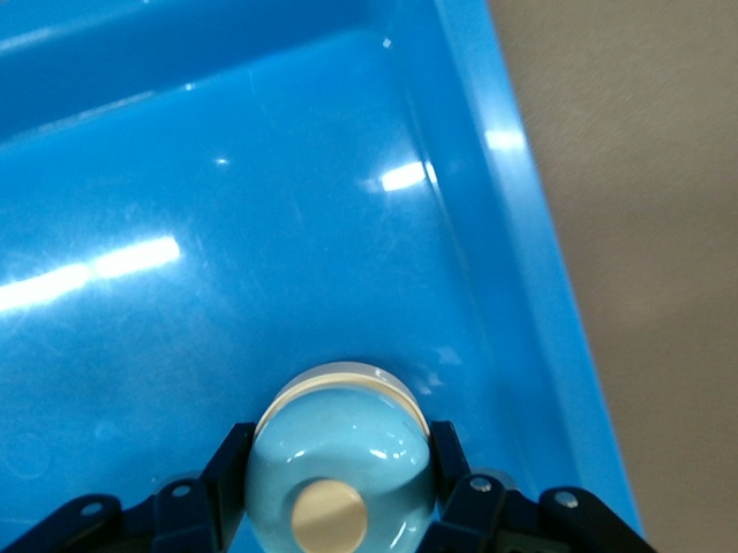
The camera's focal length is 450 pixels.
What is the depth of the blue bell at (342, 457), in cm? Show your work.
Real size ≈ 5.3 cm
Endpoints: (249, 457), (431, 457)
Apparent size = 431 − 249 = 182 px
Distance = focal length × real size / apparent size = 450 × 5.3 / 182 = 13.1 cm
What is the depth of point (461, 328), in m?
0.16
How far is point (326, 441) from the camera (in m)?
0.12
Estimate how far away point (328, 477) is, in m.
0.12
